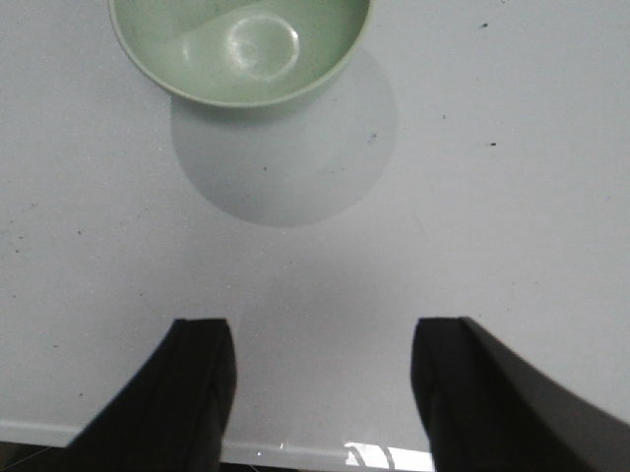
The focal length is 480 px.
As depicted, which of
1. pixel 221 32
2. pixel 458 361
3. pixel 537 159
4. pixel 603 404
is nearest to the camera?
pixel 458 361

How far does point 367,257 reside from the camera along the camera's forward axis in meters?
0.275

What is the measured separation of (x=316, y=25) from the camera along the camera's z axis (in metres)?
0.311

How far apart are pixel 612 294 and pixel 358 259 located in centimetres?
14.1

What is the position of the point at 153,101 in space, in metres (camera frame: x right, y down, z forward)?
(-0.097, -0.075, 0.298)

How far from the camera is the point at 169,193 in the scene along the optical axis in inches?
11.17

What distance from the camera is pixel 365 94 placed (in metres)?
0.301

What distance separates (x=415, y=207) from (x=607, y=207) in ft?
0.363

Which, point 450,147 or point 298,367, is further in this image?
point 450,147

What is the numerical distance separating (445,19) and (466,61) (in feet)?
0.107

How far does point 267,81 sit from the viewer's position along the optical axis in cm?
30.3

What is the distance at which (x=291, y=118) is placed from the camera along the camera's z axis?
29.7 centimetres

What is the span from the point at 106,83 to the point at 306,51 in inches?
4.93

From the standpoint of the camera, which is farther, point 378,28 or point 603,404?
point 378,28

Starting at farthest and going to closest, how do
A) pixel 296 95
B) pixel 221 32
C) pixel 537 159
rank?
pixel 221 32, pixel 537 159, pixel 296 95

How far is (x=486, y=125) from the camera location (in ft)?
0.970

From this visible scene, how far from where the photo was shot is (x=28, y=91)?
0.299m

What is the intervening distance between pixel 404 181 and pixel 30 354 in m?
0.227

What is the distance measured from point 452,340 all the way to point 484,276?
0.613ft

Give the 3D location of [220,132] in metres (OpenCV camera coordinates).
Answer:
(-0.056, -0.056, 0.294)

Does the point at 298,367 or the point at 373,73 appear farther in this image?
the point at 373,73

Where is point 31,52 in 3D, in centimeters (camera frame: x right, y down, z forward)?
(-17.6, -10.8, 30.6)

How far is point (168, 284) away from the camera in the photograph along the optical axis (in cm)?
27.0
